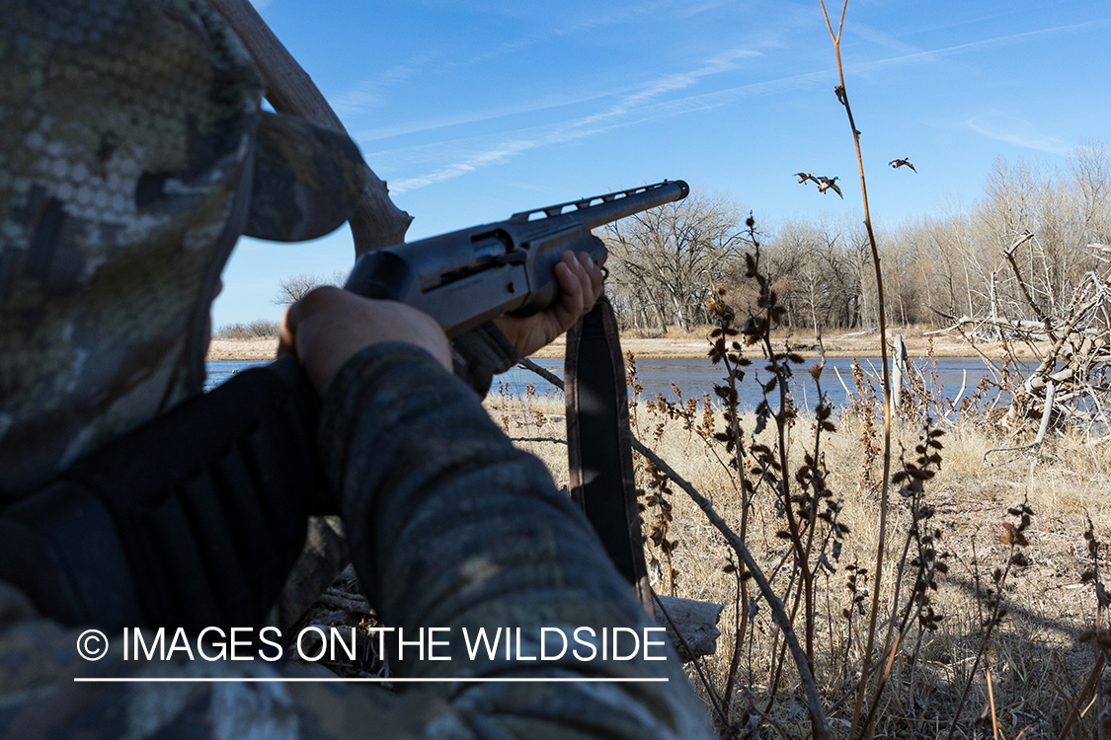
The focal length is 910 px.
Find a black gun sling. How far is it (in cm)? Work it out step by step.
Location: (604, 442)
Edges: (587, 315), (649, 613)
Apparent span = √((649 - 587)² + (613 - 315)²) = 304 px
Physical span ≈ 26.0 cm
Depth = focal length · physical span / apparent span = 910 · 26.0 / 304 = 77.8 cm
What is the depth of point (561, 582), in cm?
32.7
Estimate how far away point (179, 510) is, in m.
0.35
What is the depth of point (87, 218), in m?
0.34
